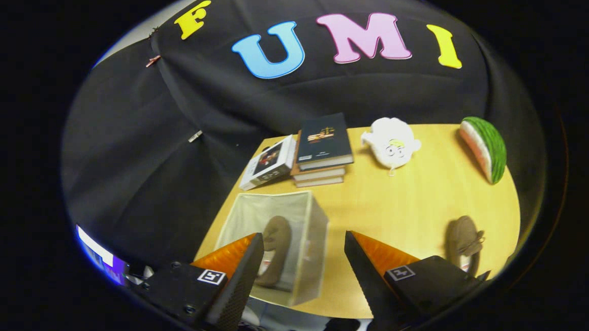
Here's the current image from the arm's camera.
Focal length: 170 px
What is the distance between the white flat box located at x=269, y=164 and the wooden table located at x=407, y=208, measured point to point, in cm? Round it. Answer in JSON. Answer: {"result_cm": 47}
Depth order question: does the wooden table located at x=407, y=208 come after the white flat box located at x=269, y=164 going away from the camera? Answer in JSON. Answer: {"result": false}
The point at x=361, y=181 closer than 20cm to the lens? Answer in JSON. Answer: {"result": false}
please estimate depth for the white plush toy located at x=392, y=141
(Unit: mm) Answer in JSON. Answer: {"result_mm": 425}
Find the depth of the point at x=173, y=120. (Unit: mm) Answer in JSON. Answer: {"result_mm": 778}
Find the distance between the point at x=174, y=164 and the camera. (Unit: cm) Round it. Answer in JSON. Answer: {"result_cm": 79}
